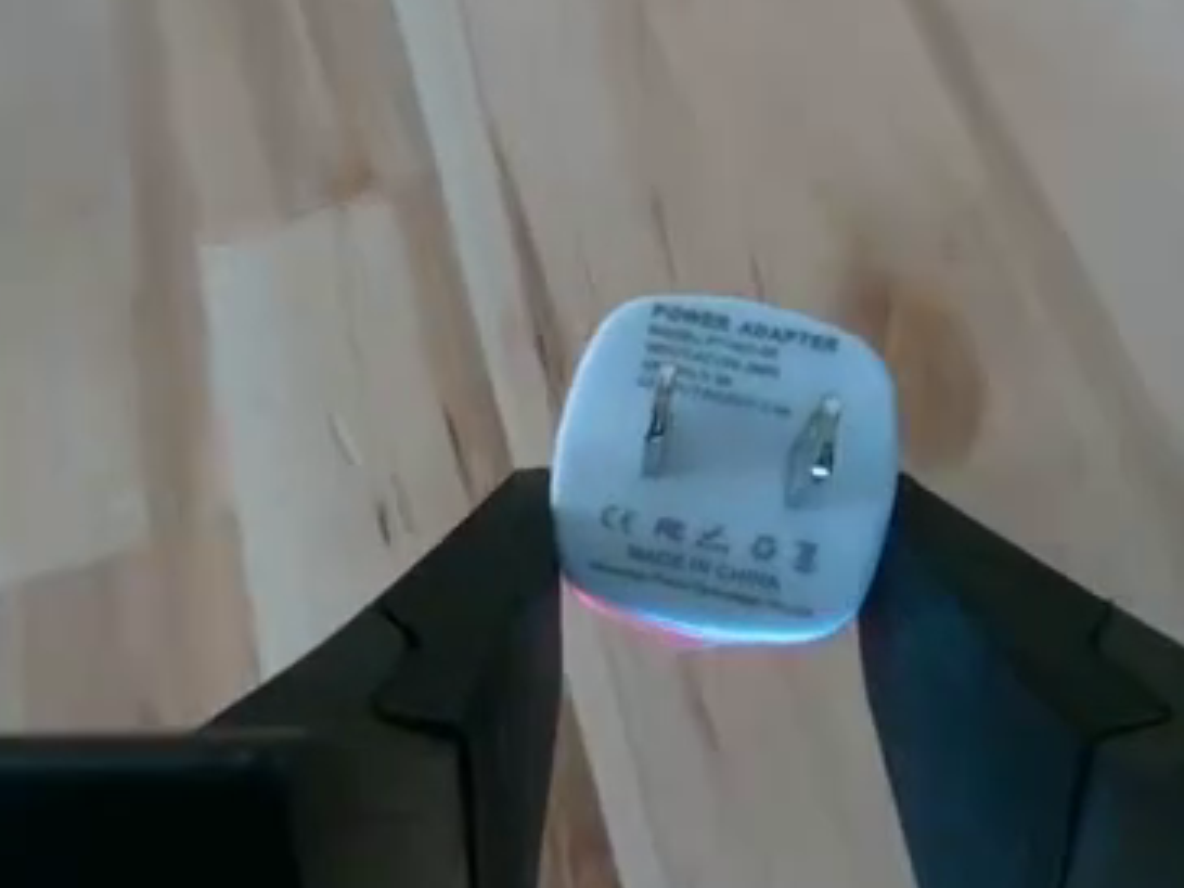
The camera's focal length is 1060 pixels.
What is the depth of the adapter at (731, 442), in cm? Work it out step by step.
Real size ≈ 3.1 cm
Edges: (683, 639), (766, 305)
Size in the image = √((766 - 683)² + (639 - 305)²) = 344 px
Distance from the camera = focal length · real size / size in the image = 1060 · 3.1 / 344 = 9.6 cm
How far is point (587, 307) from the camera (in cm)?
17.5
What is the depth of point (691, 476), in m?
0.094
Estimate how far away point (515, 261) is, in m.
0.179
